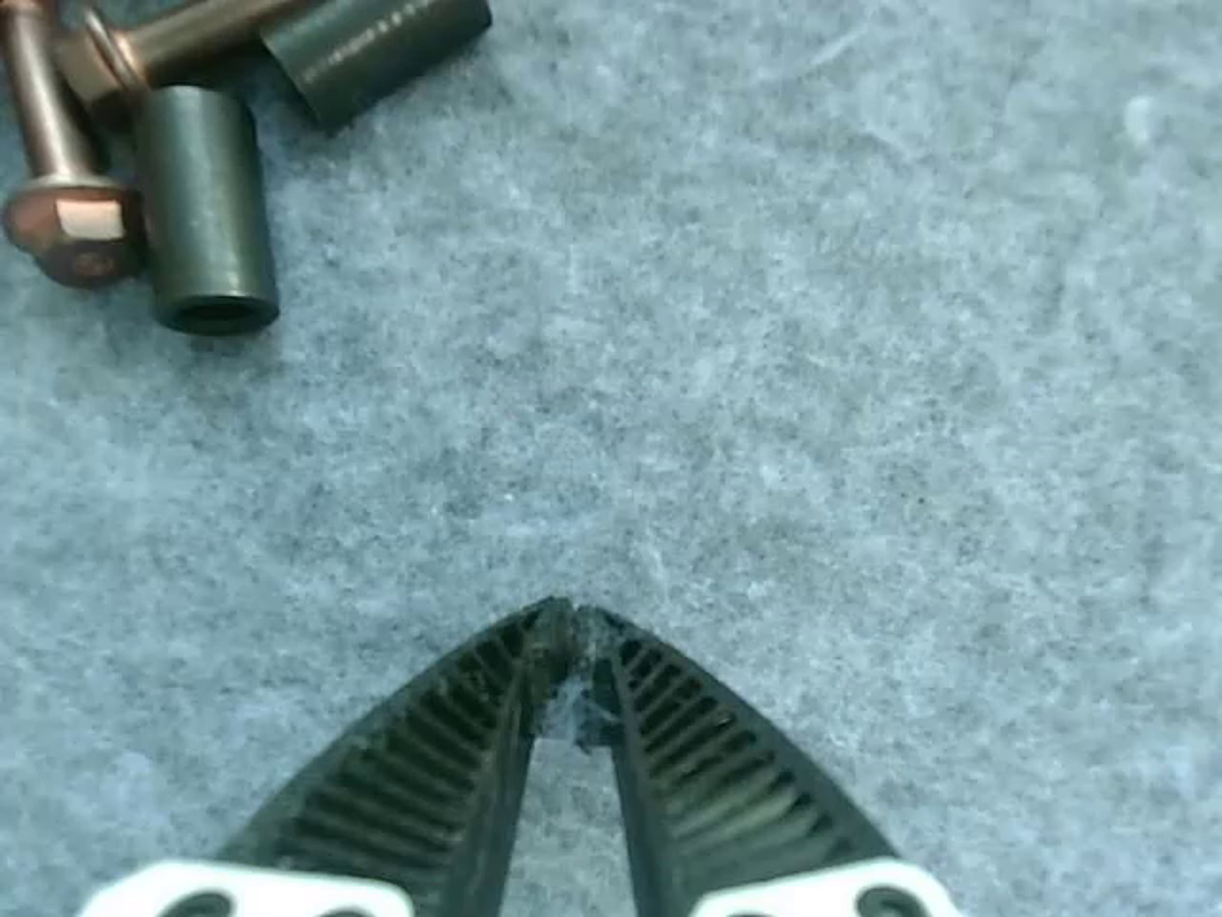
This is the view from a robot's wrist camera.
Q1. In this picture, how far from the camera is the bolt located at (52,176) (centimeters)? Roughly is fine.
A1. 13

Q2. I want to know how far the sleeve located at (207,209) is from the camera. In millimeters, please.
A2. 132

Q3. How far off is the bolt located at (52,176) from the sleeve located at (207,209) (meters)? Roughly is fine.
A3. 0.02

